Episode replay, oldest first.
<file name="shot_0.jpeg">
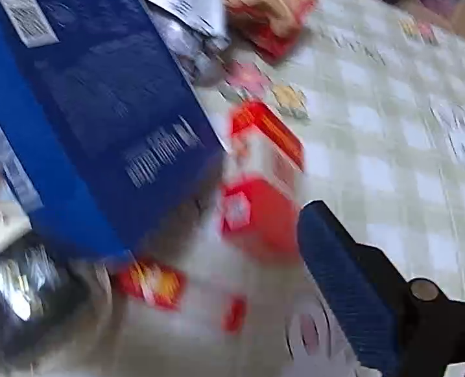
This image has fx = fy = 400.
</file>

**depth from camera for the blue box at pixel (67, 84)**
About 14.2 centimeters

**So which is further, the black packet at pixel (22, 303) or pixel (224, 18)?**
Pixel (224, 18)

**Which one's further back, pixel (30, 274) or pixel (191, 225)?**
Pixel (191, 225)

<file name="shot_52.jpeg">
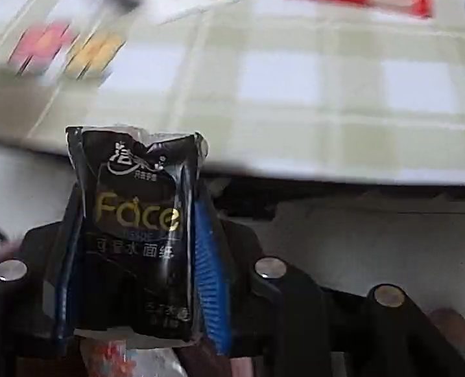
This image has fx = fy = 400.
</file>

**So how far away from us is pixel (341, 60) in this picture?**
About 17.6 centimeters

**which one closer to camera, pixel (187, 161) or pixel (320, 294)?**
Pixel (320, 294)

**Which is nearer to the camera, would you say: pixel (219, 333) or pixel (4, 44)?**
Pixel (219, 333)

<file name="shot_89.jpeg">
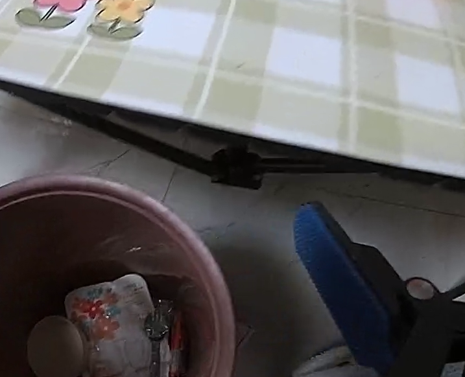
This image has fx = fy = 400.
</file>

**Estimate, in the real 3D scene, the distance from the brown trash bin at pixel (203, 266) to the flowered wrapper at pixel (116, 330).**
About 23.1 centimeters

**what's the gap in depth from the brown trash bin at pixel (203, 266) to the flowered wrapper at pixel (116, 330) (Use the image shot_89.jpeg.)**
About 16.2 centimeters

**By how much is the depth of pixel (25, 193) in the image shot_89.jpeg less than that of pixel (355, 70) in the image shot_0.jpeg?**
8.6 centimeters

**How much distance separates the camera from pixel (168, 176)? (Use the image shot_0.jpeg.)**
About 18.2 centimeters

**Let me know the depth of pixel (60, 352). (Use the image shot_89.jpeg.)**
About 42.7 centimeters

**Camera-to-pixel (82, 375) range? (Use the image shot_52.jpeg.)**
About 43.8 centimeters

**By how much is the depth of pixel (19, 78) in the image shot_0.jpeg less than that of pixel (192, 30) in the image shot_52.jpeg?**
7.4 centimeters

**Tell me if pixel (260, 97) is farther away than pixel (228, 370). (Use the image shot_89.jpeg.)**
No

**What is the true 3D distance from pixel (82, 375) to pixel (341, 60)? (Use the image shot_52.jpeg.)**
About 45.5 centimeters

